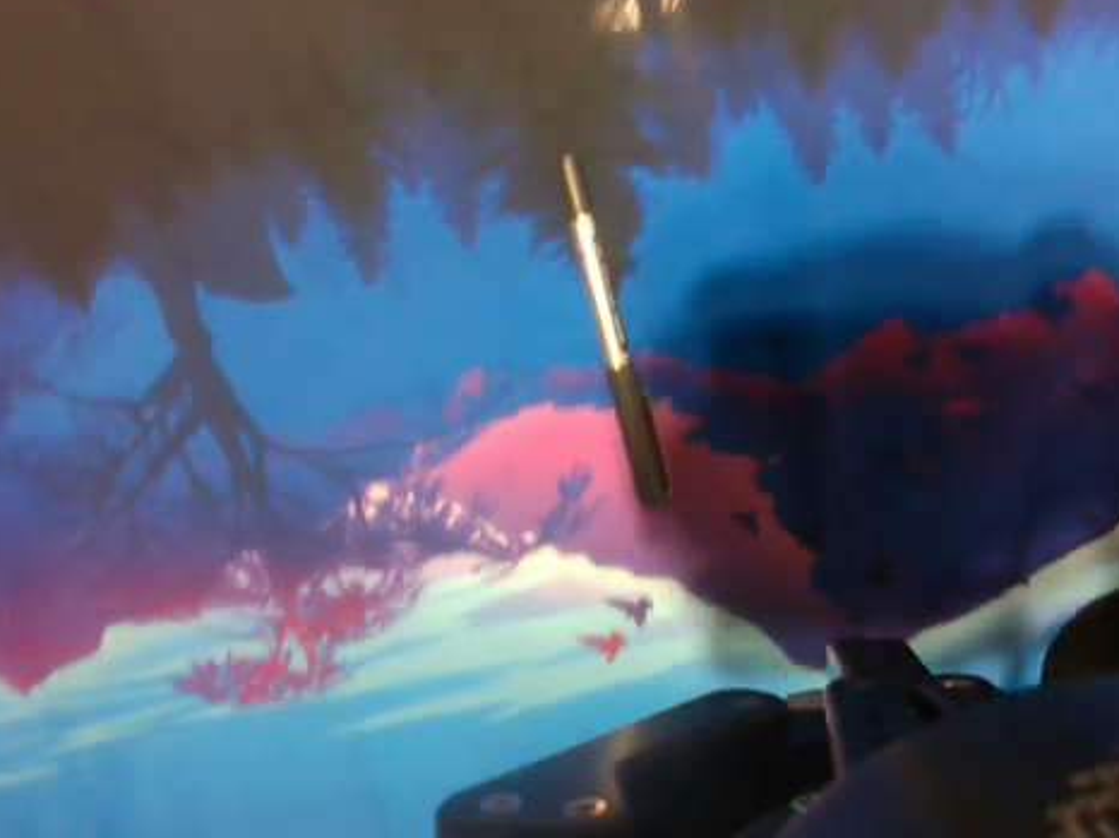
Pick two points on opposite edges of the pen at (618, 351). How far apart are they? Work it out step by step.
Actual span ≈ 13.8 cm
Endpoints: (567, 154), (657, 503)
Span in pixels = √((657 - 567)² + (503 - 154)²) = 360 px
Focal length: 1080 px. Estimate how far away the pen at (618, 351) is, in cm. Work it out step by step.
Distance = focal length · actual span / span in pixels = 1080 · 13.8 / 360 = 41.4 cm
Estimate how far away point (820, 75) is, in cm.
38.9
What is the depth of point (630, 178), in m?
0.40
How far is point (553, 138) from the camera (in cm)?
39.2
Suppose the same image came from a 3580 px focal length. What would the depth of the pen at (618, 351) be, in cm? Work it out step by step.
Distance = focal length · actual span / span in pixels = 3580 · 13.8 / 360 = 137.2 cm
